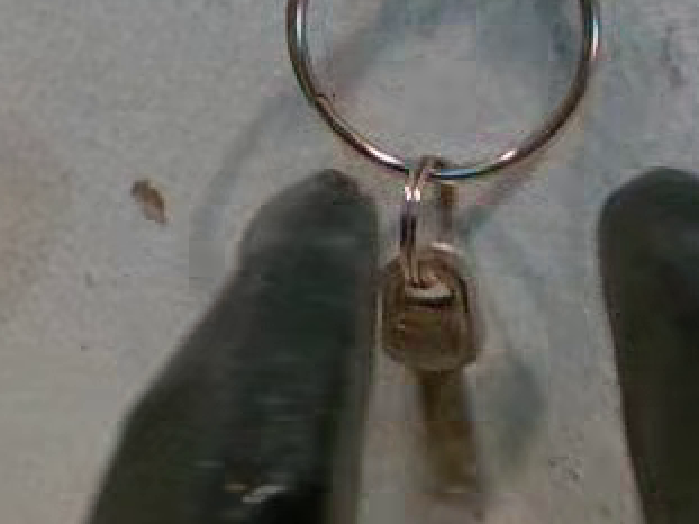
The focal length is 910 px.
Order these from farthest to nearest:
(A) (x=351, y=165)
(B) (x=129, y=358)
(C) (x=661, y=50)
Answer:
(B) (x=129, y=358)
(A) (x=351, y=165)
(C) (x=661, y=50)

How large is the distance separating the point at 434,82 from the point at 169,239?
0.064 m

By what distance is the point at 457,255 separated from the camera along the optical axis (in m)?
0.136

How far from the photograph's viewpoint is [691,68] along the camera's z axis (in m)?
0.110

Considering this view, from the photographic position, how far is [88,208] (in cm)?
18.0

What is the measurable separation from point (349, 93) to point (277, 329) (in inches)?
2.83

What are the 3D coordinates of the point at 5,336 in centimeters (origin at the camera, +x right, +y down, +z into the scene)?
(-7.5, 1.6, 20.6)

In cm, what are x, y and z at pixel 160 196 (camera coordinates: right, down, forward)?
(-3.4, -1.2, 16.8)

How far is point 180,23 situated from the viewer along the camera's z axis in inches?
6.00

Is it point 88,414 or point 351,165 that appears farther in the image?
point 88,414

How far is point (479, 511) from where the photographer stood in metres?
0.149

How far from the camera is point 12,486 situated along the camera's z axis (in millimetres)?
221

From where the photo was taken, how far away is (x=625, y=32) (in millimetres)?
112

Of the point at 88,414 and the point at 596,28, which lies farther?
the point at 88,414

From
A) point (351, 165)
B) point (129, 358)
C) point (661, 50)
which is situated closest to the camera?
point (661, 50)

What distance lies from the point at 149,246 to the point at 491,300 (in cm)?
7.0

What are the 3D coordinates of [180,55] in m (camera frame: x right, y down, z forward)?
(-0.029, -0.036, 0.154)

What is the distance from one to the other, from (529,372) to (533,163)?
1.25 inches

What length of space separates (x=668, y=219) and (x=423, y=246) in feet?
0.155

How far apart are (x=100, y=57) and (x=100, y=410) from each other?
0.074 m

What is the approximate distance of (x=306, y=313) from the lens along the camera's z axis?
7.5 centimetres

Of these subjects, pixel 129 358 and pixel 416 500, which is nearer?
pixel 416 500

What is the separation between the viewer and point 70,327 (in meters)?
0.193
